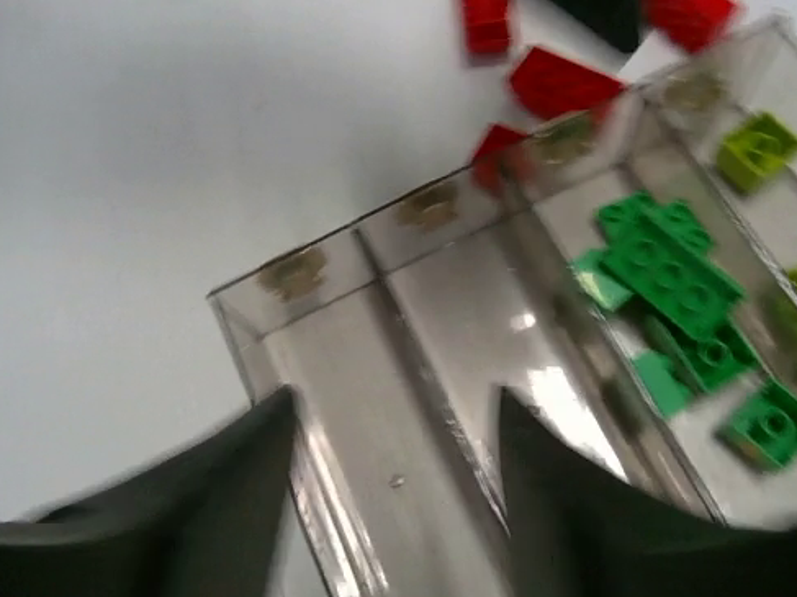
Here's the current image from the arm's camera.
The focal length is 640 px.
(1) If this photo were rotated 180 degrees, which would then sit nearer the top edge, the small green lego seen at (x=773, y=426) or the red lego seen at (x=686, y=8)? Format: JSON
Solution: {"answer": "the small green lego"}
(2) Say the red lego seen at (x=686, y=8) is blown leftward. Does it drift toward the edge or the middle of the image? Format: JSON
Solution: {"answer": "the middle"}
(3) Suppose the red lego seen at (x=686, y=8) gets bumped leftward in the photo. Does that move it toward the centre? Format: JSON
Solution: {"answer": "yes"}
